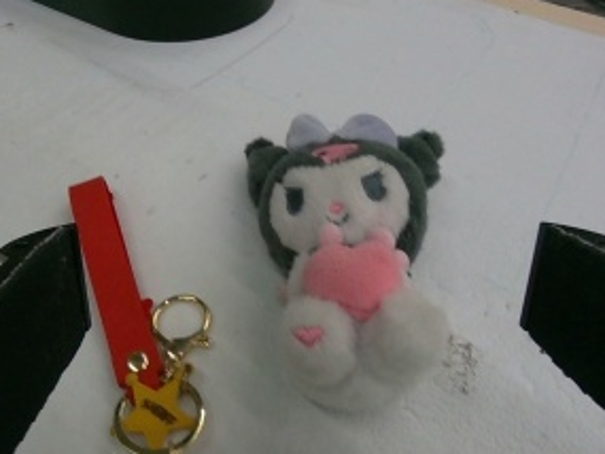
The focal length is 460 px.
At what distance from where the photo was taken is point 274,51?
1.022 ft

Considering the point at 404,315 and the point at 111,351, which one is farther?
the point at 111,351

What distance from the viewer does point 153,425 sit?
15.1 cm

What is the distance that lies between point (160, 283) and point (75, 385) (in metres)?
0.050

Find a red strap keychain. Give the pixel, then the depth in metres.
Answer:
[113,276], 0.180 metres

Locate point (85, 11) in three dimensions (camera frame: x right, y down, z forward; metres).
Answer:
(-0.156, -0.156, 0.315)

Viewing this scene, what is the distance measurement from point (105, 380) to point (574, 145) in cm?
26.6

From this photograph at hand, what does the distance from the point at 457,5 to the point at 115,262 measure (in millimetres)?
331

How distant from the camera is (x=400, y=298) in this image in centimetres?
13.6

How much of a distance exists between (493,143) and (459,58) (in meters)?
0.087

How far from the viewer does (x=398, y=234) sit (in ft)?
0.532

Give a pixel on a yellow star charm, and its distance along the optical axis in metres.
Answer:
[156, 406], 0.154 metres

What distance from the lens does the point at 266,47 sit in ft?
1.033

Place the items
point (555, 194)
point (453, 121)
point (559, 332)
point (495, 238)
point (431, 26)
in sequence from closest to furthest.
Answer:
point (559, 332)
point (495, 238)
point (555, 194)
point (453, 121)
point (431, 26)

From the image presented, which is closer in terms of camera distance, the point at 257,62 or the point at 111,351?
the point at 111,351

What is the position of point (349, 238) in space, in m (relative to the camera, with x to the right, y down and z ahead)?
(0.015, 0.004, 0.156)

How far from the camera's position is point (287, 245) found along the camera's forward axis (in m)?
0.169

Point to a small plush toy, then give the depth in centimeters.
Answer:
(342, 249), 14.7 centimeters

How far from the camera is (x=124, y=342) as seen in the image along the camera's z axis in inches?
6.49

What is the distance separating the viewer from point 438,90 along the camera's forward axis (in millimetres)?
295
